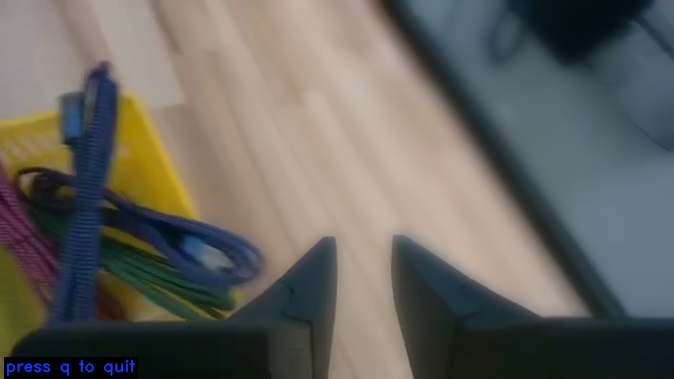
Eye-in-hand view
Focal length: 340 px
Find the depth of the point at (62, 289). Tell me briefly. Close to 6.4 inches.
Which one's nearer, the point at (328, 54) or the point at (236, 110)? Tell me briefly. The point at (236, 110) is nearer the lens.
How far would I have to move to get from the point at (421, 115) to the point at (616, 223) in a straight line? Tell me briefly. Approximately 72.6 inches.
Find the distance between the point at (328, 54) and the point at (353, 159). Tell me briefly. It comes to 4.8 inches.
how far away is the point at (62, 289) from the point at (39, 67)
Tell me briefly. Just about 7.8 inches.
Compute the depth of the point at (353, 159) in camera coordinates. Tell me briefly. About 12.1 inches.
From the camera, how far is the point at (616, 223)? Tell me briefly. 65.0 inches from the camera.
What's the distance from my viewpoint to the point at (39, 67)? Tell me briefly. The point at (39, 67) sits about 10.2 inches away.
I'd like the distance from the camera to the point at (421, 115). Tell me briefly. The depth is 13.9 inches.
